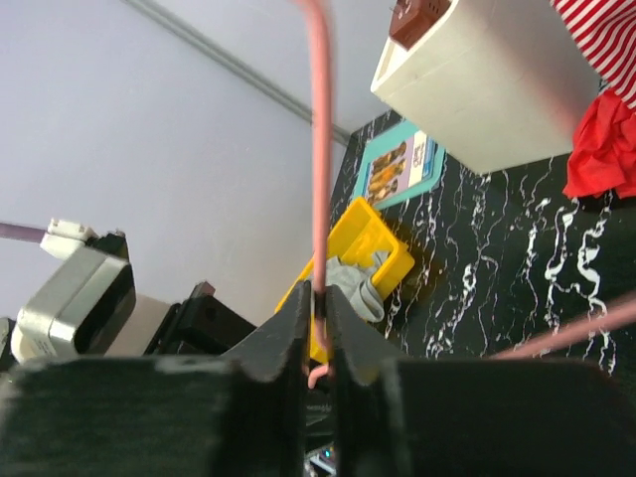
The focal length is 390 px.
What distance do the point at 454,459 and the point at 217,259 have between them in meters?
0.975

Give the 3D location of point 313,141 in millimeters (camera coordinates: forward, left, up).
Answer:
(1176, 25, 306)

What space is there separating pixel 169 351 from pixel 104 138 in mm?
841

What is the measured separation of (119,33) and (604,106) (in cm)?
100.3

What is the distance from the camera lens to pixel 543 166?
0.578m

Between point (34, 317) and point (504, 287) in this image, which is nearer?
point (34, 317)

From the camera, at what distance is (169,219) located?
92.2cm

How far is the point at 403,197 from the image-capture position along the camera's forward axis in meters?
0.839

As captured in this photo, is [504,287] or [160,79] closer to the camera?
[504,287]

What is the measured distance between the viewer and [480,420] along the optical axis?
31mm

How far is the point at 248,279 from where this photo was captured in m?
1.001

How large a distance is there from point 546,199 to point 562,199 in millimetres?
25

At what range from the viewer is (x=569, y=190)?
497 mm

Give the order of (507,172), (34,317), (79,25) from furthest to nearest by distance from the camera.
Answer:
(79,25)
(507,172)
(34,317)

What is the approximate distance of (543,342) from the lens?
0.470 m

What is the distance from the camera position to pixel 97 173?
85.7 cm

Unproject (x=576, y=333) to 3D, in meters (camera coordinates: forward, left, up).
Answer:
(0.444, -0.294, -0.105)
